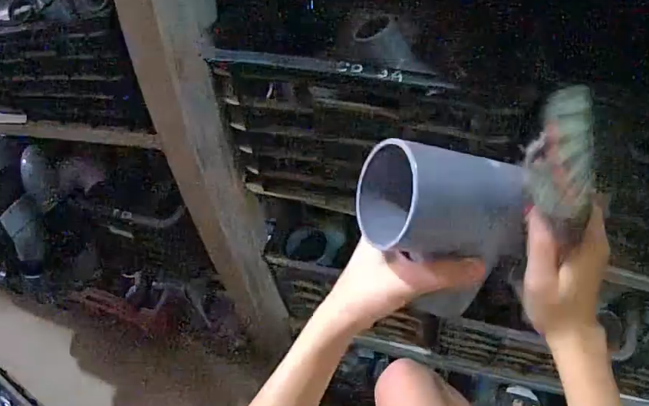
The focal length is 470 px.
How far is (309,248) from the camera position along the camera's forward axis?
73.0 centimetres

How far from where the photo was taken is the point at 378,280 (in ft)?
1.00

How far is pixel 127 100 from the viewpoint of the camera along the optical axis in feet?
1.87

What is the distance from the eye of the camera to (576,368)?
0.28 metres

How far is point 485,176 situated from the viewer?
0.932 feet

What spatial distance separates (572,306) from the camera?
0.28 metres

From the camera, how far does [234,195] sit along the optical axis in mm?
608

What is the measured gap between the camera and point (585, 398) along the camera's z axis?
0.28 m
